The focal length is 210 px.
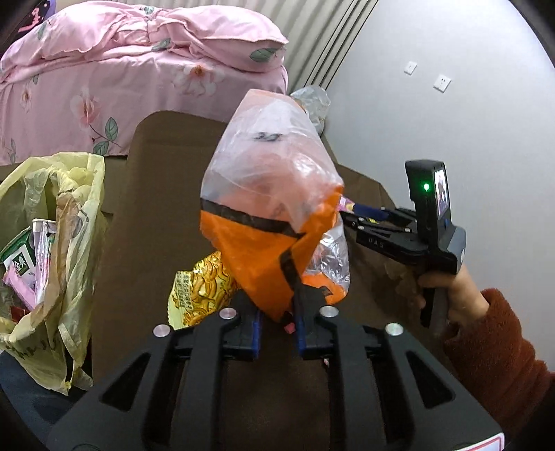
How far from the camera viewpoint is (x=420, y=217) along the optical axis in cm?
17.4

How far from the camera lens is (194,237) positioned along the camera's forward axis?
0.172m

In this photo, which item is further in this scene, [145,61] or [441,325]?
[145,61]

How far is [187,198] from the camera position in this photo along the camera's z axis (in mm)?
194

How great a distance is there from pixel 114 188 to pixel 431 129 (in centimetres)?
122.3

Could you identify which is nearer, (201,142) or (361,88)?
(201,142)

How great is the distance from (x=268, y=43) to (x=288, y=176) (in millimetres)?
339

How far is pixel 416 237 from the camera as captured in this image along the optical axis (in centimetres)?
18.7

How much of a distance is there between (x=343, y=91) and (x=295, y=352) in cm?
194.6

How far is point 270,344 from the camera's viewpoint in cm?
14.2

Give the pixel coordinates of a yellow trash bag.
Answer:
(49,250)

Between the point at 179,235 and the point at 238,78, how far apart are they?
0.337 meters

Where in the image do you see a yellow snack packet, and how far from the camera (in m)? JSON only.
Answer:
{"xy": [201, 288], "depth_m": 0.101}

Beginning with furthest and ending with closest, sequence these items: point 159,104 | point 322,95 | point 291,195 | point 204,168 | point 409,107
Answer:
1. point 322,95
2. point 409,107
3. point 159,104
4. point 204,168
5. point 291,195

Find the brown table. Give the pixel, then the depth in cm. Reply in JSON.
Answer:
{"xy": [163, 215], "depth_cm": 16.9}

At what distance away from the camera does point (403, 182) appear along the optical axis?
35.48 inches

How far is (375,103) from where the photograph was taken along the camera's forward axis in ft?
3.719

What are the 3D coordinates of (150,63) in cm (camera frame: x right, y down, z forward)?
(-24.6, -31.2, 27.7)

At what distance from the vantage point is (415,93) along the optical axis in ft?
2.628

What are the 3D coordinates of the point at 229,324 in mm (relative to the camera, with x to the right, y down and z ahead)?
(-17, 39, 72)
